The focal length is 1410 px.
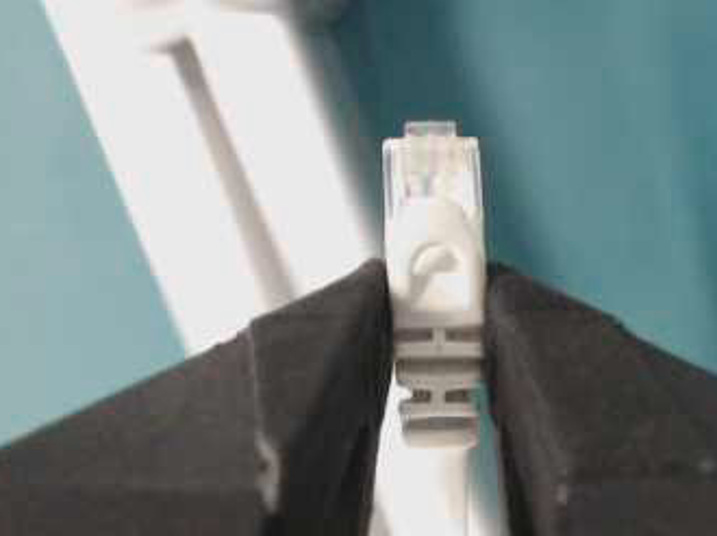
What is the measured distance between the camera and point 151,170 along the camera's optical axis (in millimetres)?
204

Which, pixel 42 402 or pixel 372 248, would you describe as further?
pixel 42 402

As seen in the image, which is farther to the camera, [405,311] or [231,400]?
[405,311]

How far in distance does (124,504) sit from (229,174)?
125 mm

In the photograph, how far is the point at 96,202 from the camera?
0.781ft

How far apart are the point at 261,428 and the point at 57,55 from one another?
15.8 centimetres

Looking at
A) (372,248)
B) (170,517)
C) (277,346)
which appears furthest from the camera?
(372,248)

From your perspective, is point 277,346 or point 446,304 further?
point 446,304

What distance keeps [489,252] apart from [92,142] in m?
0.069

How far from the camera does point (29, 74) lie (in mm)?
240

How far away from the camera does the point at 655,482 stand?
0.279ft

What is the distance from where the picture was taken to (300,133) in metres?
0.201

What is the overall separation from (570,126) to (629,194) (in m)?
0.014

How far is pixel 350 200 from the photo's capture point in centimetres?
20.1

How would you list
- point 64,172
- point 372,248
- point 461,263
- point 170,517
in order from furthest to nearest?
point 64,172
point 372,248
point 461,263
point 170,517

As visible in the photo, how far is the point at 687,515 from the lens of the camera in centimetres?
8.1

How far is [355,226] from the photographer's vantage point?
200 mm

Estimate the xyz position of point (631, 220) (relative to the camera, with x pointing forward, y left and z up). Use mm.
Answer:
(221, -43, 8)

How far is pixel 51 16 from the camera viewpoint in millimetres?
239

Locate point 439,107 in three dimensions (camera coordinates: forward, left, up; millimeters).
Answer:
(227, -13, 26)

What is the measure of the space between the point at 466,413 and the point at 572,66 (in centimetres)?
8.4

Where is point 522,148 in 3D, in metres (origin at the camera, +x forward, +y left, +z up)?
(0.224, -0.026, 0.019)

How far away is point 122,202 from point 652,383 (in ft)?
0.486
